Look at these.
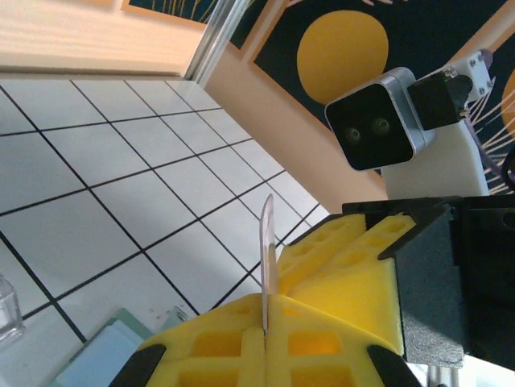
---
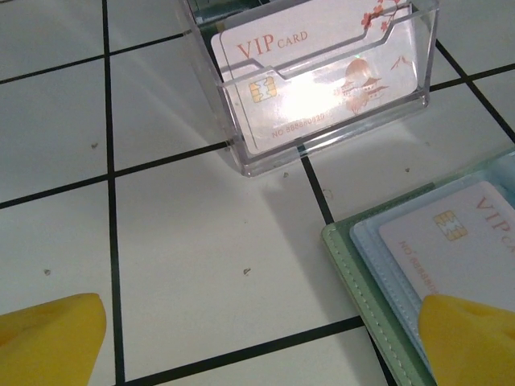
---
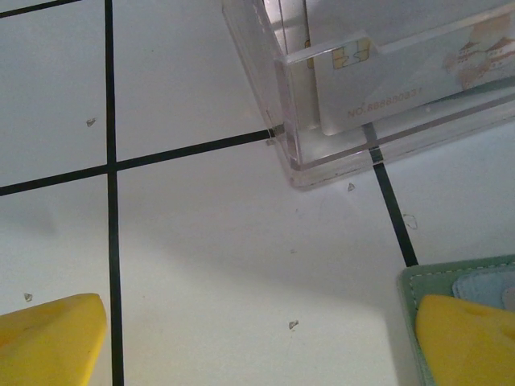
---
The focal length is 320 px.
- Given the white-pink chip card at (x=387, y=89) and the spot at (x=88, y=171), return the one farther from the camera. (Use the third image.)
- The spot at (x=88, y=171).
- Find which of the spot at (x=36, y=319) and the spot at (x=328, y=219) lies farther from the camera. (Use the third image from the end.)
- The spot at (x=36, y=319).
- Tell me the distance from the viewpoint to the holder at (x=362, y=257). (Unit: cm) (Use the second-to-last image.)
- 12.6 centimetres.
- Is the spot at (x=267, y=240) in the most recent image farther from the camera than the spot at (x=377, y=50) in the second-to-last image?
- Nope.
